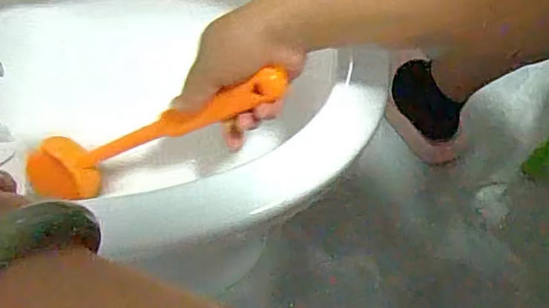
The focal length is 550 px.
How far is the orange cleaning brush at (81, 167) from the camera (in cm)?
52.3
